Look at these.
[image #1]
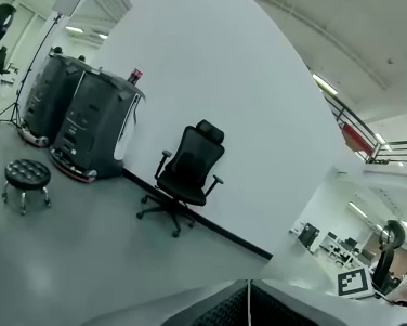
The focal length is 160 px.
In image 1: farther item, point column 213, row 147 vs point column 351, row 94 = Point column 351, row 94
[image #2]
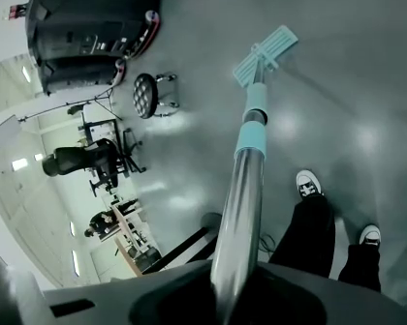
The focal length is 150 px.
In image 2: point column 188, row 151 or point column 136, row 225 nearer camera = Point column 188, row 151
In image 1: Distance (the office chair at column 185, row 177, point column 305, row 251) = 3.83 m
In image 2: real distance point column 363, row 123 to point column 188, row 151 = 1.11 m
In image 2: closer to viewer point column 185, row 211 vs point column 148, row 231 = Point column 185, row 211
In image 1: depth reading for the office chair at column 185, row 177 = 1.88 m
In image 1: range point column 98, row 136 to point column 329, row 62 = 6.82 m
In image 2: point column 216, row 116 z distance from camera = 0.90 m
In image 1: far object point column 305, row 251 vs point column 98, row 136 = Point column 305, row 251
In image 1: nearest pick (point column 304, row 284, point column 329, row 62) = Point column 304, row 284
